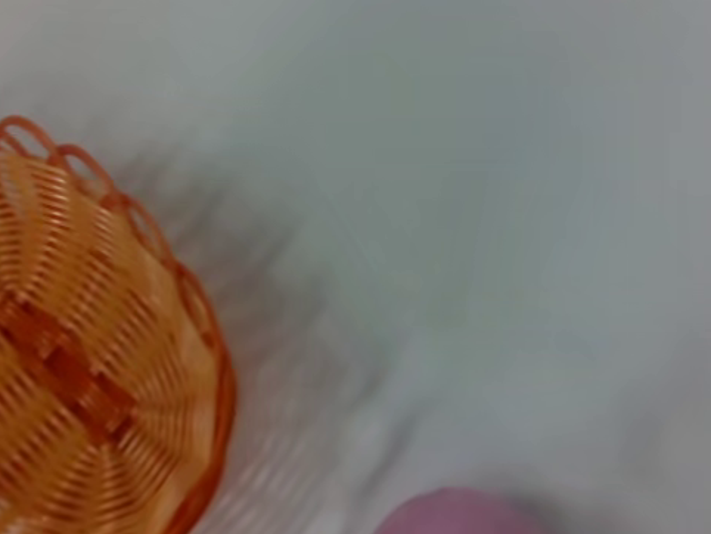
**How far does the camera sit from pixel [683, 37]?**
approx. 0.293 m

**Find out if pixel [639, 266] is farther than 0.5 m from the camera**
nope

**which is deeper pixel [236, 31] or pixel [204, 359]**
pixel [236, 31]

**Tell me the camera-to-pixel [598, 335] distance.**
approx. 0.270 m

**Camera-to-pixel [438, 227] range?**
approx. 0.293 m

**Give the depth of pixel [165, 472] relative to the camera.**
approx. 0.281 m

